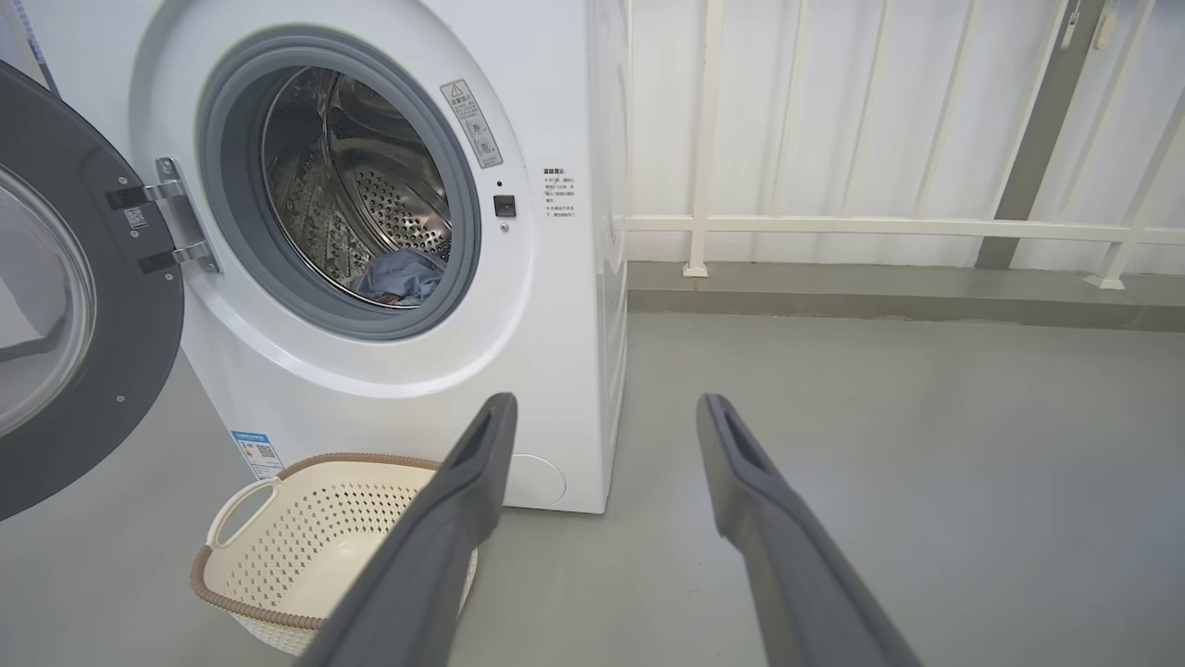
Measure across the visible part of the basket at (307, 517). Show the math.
Real span ≈ 21.8 cm
Opposite edges: (234, 617), (355, 454)
Span in pixels = sqrt((355 - 234)^2 + (617 - 454)^2) = 203 px
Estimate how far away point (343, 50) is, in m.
0.40
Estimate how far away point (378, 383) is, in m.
0.59
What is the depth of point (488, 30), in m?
0.37
